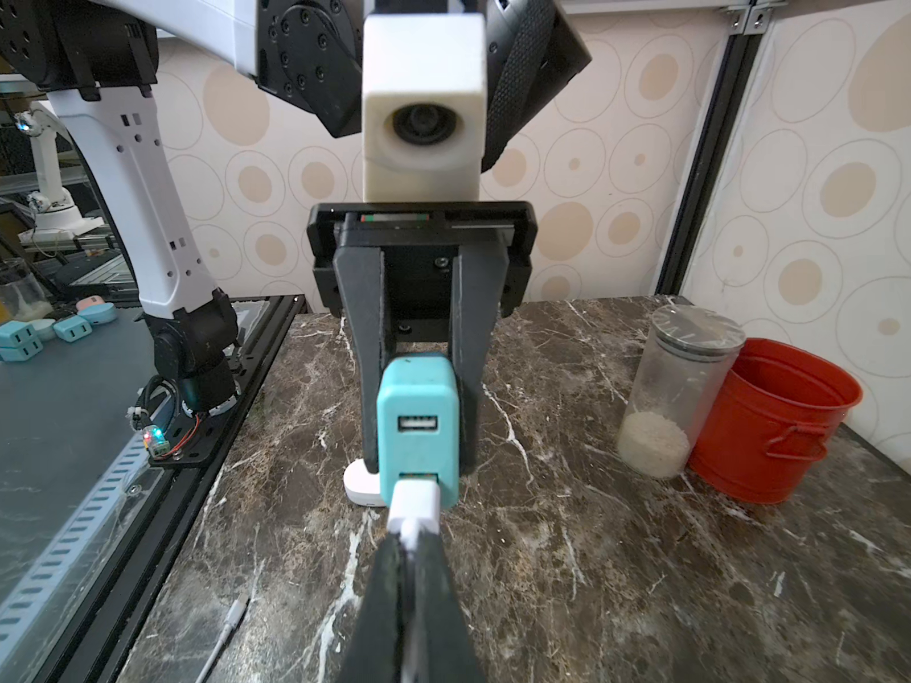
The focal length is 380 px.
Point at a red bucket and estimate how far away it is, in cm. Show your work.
Pixel: (784, 402)
Edges: (733, 496), (812, 355)
Apparent size = √((812 − 733)² + (496 − 355)²) = 162 px
Actual size ≈ 14.3 cm
Depth = focal length × actual size ÷ apparent size = 380 × 14.3 ÷ 162 = 33.5 cm
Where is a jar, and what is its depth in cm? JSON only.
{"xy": [693, 340], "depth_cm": 31.4}
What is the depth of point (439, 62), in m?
0.09
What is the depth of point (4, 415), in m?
0.52
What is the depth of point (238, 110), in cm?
62.1
